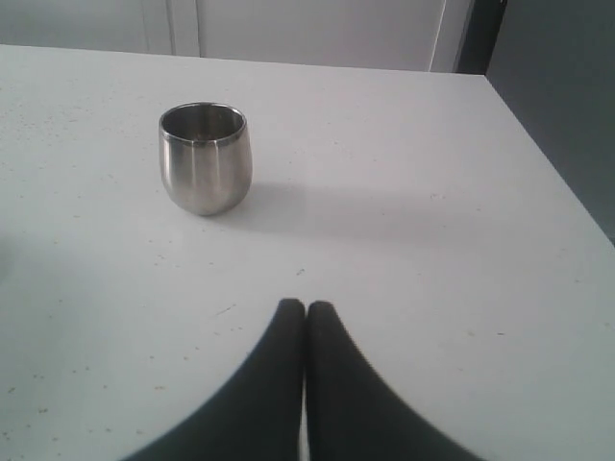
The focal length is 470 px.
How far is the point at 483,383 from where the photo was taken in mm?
285

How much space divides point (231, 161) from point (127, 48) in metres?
0.895

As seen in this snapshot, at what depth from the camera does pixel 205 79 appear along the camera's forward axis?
0.631 meters

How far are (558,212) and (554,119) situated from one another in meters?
0.719

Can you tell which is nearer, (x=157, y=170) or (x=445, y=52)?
(x=157, y=170)

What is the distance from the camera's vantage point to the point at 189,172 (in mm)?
360

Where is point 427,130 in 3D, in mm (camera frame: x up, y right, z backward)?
(93, 139, -546)

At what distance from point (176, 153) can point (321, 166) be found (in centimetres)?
16.3

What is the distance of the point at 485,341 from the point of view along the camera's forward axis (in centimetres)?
31.0

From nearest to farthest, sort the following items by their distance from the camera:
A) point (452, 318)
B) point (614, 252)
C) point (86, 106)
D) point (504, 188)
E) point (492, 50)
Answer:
point (452, 318) < point (614, 252) < point (504, 188) < point (86, 106) < point (492, 50)

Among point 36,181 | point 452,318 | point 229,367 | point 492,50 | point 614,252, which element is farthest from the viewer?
point 492,50

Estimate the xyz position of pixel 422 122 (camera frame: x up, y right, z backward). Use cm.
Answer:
(10.4, 13.7, -56.1)

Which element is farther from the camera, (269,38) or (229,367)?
(269,38)

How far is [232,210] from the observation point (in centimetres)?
40.7

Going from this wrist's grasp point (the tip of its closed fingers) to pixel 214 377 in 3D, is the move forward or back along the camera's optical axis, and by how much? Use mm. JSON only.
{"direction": "forward", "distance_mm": 160}

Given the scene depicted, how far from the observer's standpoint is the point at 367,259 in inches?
14.43

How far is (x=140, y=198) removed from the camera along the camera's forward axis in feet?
1.364

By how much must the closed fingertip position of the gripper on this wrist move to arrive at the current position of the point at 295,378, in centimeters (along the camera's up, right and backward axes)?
(0.0, -0.2, 3.0)

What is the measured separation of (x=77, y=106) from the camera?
55.0 centimetres

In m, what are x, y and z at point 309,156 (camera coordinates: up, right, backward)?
(0.056, 0.004, -0.488)

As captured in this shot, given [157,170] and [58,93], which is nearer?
[157,170]

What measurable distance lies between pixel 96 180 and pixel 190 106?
11.9 cm

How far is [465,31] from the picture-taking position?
39.54 inches

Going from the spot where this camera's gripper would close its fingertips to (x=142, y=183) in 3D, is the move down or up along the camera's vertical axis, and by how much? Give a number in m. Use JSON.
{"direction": "up", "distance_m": 0.056}

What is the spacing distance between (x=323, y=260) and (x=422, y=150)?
211 mm

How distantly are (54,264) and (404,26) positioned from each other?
3.042ft

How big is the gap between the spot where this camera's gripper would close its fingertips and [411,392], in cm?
18.5
